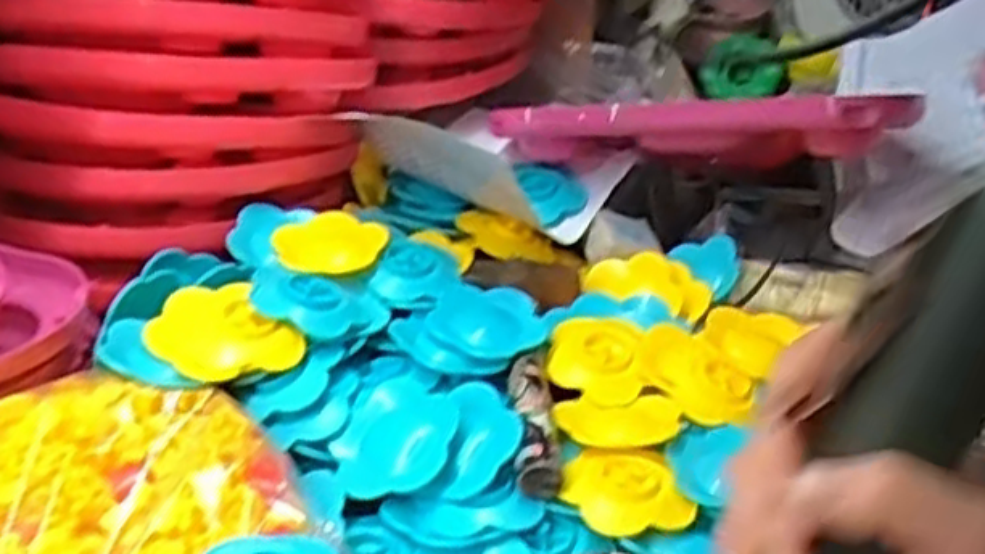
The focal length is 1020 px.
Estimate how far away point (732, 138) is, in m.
0.75
